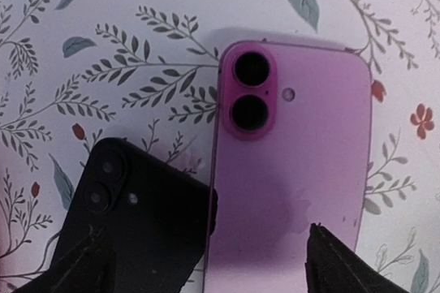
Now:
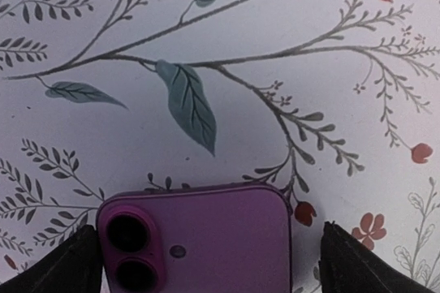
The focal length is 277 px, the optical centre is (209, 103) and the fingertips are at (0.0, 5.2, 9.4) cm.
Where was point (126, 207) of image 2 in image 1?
[254, 46]
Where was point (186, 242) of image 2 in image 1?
[297, 87]
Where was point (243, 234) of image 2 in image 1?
[340, 89]
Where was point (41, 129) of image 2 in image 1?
out of view
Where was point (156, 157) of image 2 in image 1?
[271, 27]
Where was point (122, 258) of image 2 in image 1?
[242, 92]
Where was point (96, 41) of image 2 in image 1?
out of view
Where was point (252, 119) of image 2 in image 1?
[344, 13]
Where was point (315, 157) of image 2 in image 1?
[386, 48]
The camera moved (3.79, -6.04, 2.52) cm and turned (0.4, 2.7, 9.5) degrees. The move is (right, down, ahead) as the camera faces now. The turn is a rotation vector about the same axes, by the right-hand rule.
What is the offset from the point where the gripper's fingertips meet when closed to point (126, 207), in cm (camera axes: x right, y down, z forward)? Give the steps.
In image 1: (254, 46)
Lens distortion: large, but it mostly cancels out here
Corrected for the turn = (254, 46) rotated by (-0.4, -2.7, -9.5) degrees = (231, 43)
Parallax in y = 43 - 207 = -164 px
Pixels from centre = 43 - 103 = -60 px
Depth = (focal length · move down - pixels from centre · move ahead) / parallax = (277 · (-6.04) - (-60) · 2.52) / (-164) = (-1673.08 - (-151.2)) / (-164) = -1521.88 / (-164) = 9.3 cm
Right of the camera ≈ -3.0 cm
Down from the camera ≈ 3.8 cm
From the fingertips = (right, down, depth) - fingertips = (-3.0, 3.8, 9.3) - (0.0, 5.2, 9.4) = (-3.0, -1.4, -0.1) cm
Would the fingertips close on that exact spot? maybe
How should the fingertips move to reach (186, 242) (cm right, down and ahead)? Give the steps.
In image 1: (297, 87)
Lens distortion: too large to triangulate
Depth ≈ 9.0 cm
Right of the camera ≈ -0.8 cm
Down from the camera ≈ 5.0 cm
From the fingertips = (right, down, depth) - fingertips = (-0.8, 5.0, 9.0) - (0.0, 5.2, 9.4) = (-0.8, -0.2, -0.4) cm
Would the fingertips close on that exact spot? yes
